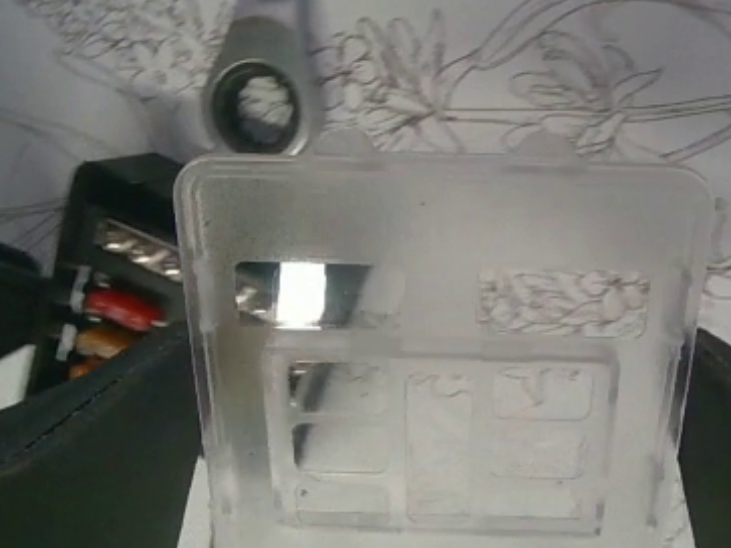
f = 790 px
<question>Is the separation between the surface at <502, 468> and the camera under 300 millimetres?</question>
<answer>Yep.</answer>
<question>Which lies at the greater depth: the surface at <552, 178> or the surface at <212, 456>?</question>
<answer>The surface at <212, 456>.</answer>
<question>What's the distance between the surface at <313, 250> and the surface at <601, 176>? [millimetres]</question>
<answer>Around 48 millimetres.</answer>
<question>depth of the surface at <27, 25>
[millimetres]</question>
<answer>Around 266 millimetres.</answer>
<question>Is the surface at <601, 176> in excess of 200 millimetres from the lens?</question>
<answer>Nope.</answer>
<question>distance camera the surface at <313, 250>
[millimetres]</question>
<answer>Around 130 millimetres.</answer>
